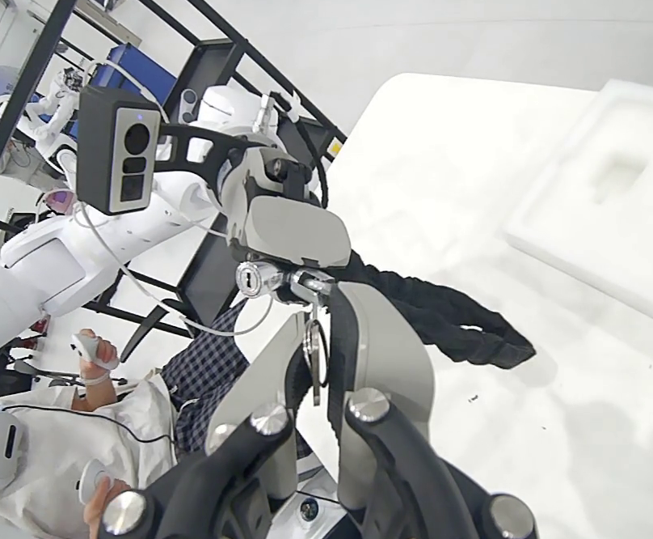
Tell which is farther away: the keyhole at pixel 247,278 or the white foam tray at pixel 635,112.
Given the keyhole at pixel 247,278 and the white foam tray at pixel 635,112, the farther one from the lens is the white foam tray.

I need the actual distance from the surface at 610,193 to the white foam tray at pixel 635,112, not the on-screen one.
The 3D distance between the surface at 610,193 and the white foam tray at pixel 635,112 comes to 0.093 m.

depth from camera for the surface at 552,174
The z-distance from the camera to the surface at 552,174 is 0.441 m.

Compute the depth of the surface at 424,44 in camera coordinates.
The distance from the camera to the surface at 424,44 comes out to 1.674 m.

